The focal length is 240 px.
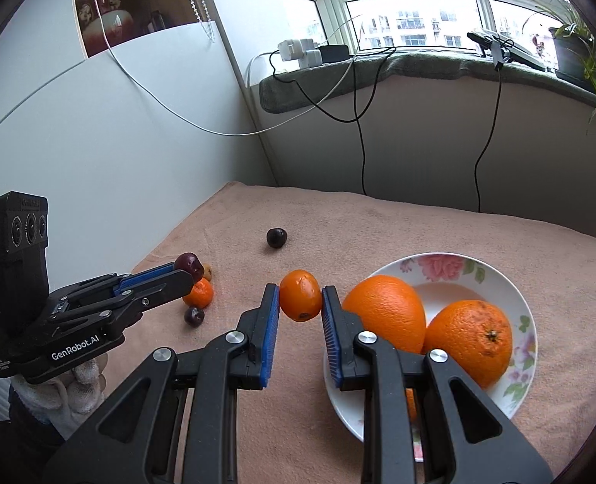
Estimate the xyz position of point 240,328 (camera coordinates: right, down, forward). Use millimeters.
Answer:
(-23, 35, 90)

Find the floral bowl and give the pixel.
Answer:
(523,319)

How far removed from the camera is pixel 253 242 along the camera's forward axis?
0.34 m

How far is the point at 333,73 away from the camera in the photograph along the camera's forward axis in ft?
1.14

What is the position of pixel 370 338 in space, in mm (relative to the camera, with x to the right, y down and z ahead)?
(26, 36, 80)

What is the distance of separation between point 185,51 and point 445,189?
0.58 meters

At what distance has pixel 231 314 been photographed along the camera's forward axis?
0.26 meters

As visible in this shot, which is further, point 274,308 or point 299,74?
point 299,74

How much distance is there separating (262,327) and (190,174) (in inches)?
16.90

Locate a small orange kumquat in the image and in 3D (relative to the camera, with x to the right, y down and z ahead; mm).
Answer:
(299, 301), at (1, 29, 114)

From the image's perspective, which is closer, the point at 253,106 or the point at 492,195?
the point at 492,195

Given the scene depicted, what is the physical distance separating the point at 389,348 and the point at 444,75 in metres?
0.40

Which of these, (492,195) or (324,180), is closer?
(492,195)

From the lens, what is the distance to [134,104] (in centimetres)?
28.6

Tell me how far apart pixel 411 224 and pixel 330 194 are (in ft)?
0.46

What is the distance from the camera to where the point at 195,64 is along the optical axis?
13.92 inches

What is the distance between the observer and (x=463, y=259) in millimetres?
183

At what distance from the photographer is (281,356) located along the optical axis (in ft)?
0.67

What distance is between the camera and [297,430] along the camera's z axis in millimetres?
147
